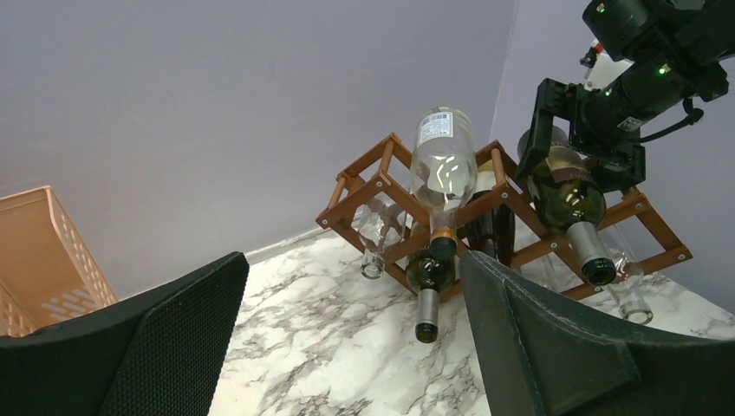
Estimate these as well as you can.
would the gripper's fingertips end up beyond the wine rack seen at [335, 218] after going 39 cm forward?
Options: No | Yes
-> Yes
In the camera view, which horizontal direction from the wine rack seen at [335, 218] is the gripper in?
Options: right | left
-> right
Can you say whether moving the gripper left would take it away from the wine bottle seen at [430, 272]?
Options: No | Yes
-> Yes
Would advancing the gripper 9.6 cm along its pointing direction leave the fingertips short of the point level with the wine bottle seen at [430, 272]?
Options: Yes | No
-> Yes
